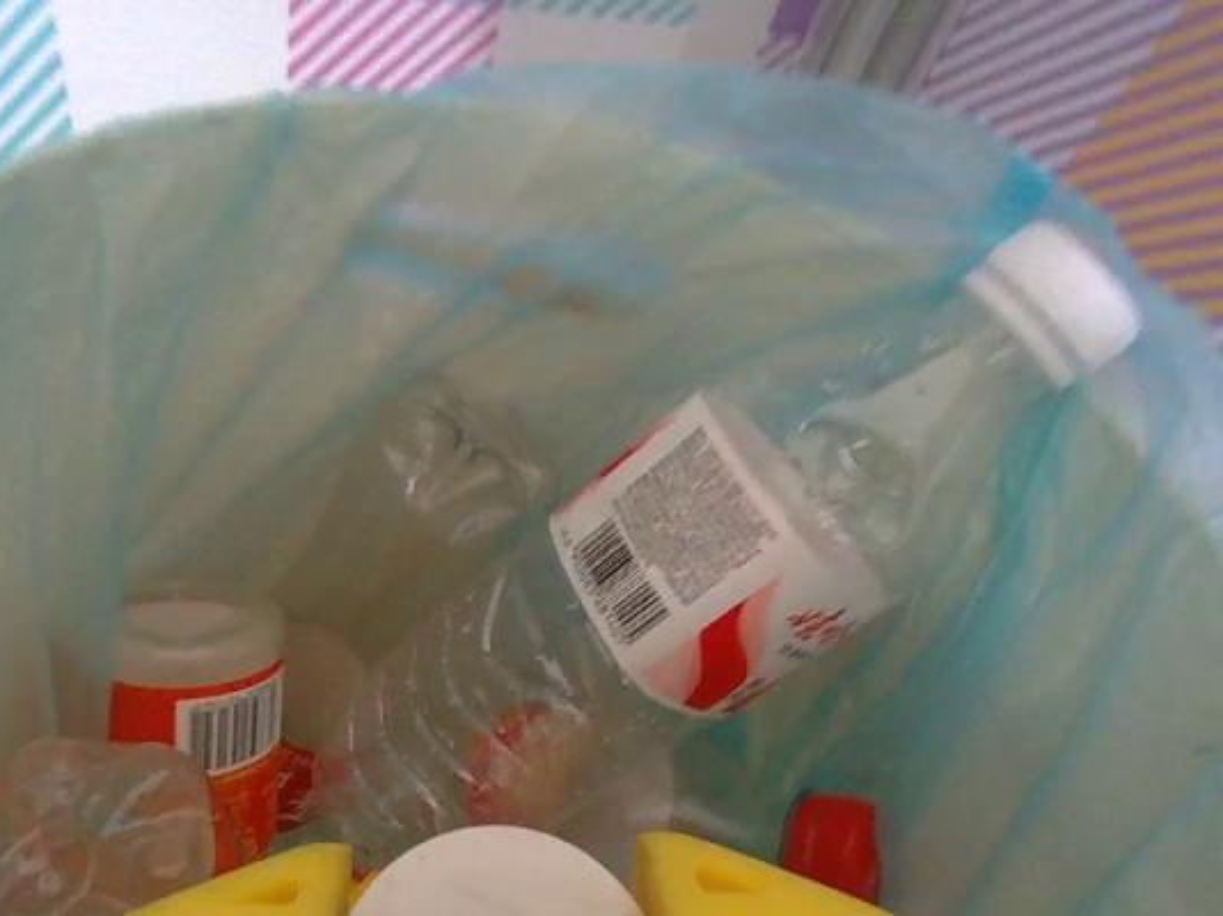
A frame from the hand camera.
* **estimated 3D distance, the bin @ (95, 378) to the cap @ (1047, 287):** 7.6in
